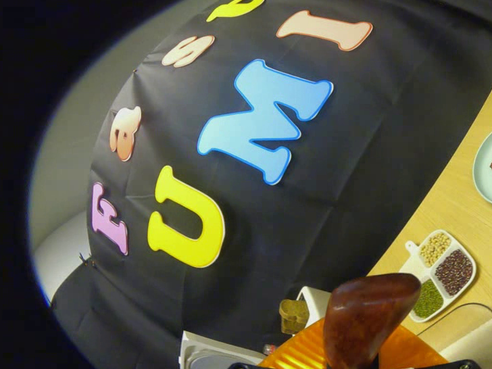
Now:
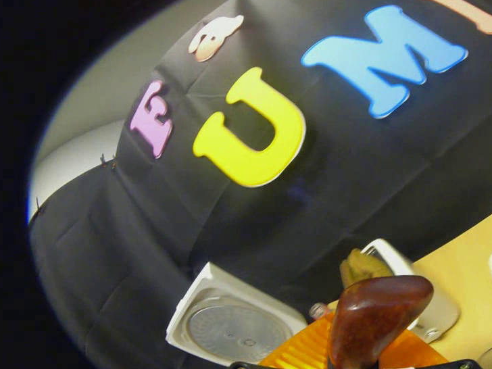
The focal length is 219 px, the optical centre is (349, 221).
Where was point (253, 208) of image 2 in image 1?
[211, 280]
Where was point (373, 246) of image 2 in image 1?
[302, 293]
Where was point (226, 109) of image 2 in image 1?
[160, 208]
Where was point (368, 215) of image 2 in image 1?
[300, 264]
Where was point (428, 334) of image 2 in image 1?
hidden
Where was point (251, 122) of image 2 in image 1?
[181, 216]
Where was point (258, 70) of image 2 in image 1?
[169, 168]
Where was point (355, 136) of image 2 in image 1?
[260, 205]
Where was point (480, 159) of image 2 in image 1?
[375, 186]
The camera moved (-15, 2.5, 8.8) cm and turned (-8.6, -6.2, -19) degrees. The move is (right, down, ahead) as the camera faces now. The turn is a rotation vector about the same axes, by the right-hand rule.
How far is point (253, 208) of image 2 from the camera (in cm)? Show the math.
Match in image 1: (211, 280)
Lens distortion: too large to triangulate
Depth by eye ≈ 57.7 cm
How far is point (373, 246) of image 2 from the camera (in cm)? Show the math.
Match in image 1: (302, 293)
Lens distortion: too large to triangulate
Depth by eye ≈ 44.3 cm
